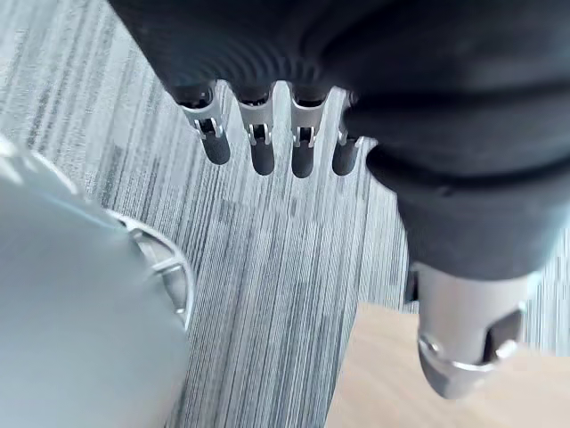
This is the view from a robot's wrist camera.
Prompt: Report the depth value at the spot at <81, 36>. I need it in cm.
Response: 50.8 centimetres

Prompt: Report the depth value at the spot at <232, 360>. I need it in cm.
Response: 56.6 centimetres

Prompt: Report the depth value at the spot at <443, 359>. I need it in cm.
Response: 8.3 centimetres

